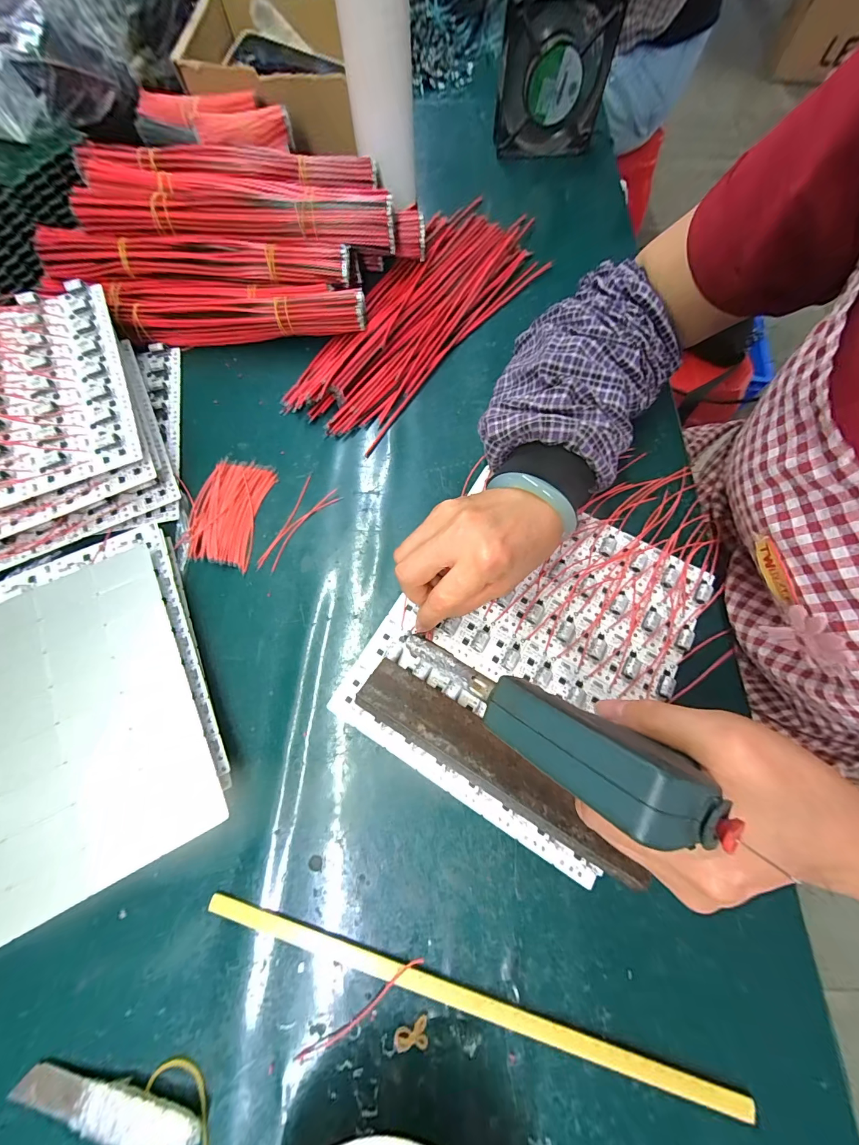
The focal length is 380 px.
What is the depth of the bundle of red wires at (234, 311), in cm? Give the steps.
Edge pixels: (110, 312), (366, 322)
Real size ≈ 25.4 cm
Size in the image = sqrt((366 - 110)^2 + (322 - 312)^2) = 256 px
Depth = focal length * real size / size in the image = 380 * 25.4 / 256 = 37.7 cm
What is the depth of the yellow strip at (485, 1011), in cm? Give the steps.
Edge pixels: (210, 899), (757, 1113)
Real size ≈ 33.7 cm
Size in the image = sqrt((757 - 210)^2 + (1113 - 899)^2) = 587 px
Depth = focal length * real size / size in the image = 380 * 33.7 / 587 = 21.8 cm
